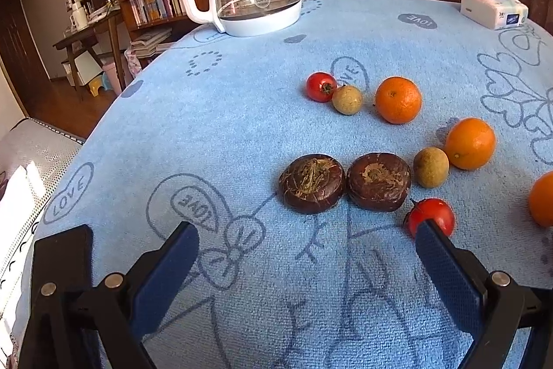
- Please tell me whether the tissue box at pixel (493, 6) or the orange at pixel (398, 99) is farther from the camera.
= tissue box
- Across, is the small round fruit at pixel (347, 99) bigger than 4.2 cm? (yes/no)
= No
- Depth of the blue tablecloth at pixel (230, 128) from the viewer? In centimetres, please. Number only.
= 23.6
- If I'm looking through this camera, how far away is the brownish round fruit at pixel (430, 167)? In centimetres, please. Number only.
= 16.1
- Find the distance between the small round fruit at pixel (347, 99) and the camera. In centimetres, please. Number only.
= 22.4
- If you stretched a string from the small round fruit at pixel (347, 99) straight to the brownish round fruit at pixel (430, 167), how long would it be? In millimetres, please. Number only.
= 94
